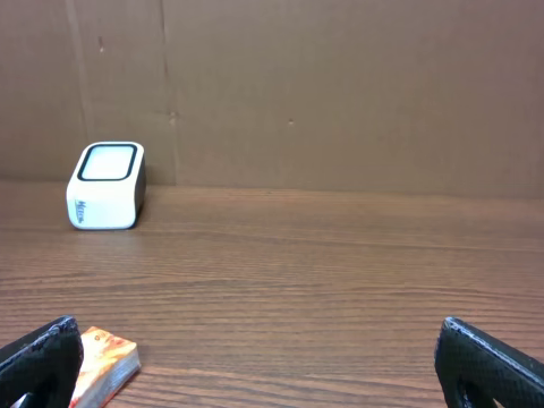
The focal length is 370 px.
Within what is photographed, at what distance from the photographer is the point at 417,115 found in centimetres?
58.6

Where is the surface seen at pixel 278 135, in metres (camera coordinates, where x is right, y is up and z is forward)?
(0.010, 0.112, 0.604)

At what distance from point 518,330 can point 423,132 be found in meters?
0.34

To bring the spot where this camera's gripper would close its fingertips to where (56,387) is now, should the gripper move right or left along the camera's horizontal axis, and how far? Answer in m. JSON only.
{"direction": "left", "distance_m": 0.046}

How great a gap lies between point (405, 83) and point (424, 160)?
13.3cm

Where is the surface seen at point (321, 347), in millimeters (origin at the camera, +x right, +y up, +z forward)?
(44, -128, 330)

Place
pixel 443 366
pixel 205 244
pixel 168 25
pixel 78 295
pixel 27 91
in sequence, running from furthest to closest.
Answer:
pixel 27 91 > pixel 168 25 > pixel 205 244 > pixel 78 295 > pixel 443 366

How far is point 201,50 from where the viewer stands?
0.55m

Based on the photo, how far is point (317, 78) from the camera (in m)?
0.56

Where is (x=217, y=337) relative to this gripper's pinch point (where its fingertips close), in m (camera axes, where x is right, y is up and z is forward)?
(-0.046, -0.087, 0.240)

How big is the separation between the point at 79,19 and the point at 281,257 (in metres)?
0.46

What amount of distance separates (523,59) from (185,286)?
1.877ft

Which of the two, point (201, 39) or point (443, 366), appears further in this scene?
point (201, 39)

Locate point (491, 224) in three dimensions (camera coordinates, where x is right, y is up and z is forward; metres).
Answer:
(0.322, -0.031, 0.552)

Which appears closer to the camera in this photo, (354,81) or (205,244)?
(205,244)

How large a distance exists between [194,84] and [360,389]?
47.5 cm

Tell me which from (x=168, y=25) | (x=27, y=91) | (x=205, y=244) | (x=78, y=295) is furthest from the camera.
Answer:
(x=27, y=91)

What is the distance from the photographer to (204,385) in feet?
0.95

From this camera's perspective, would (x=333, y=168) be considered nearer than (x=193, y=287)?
No

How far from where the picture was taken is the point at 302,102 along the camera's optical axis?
58.1cm

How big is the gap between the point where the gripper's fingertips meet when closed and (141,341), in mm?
272

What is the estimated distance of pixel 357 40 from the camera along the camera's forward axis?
54.1 cm

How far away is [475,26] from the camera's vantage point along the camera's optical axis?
53.0cm

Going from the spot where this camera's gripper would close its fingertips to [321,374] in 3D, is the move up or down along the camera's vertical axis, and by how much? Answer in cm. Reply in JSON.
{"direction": "down", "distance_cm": 10.6}

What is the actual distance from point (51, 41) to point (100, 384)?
1.716ft

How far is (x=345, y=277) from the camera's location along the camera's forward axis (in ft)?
1.40

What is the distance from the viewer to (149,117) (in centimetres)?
59.4
